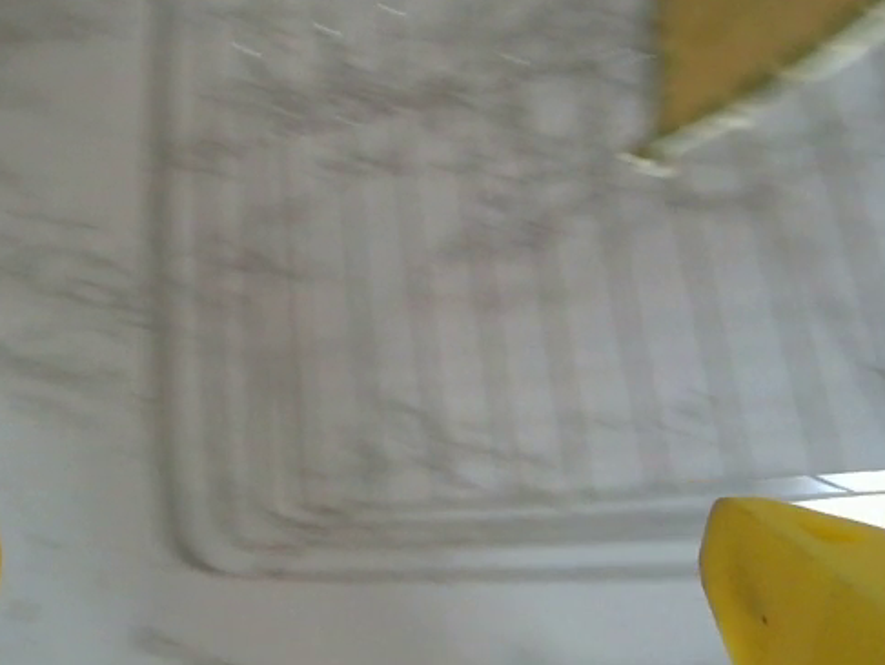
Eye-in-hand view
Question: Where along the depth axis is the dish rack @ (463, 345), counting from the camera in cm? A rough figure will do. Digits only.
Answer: 35

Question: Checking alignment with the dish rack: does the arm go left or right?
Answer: right

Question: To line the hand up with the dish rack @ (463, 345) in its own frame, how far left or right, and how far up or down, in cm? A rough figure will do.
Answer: 6 to the right, 12 down

